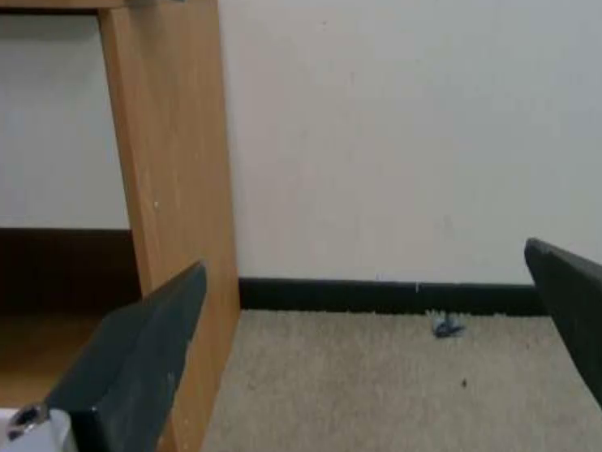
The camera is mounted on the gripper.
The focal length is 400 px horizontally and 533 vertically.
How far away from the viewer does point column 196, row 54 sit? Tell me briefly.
21.6 in.
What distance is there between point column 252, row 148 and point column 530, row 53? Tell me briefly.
My estimate is 19.5 in.
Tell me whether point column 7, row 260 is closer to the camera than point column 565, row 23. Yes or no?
No
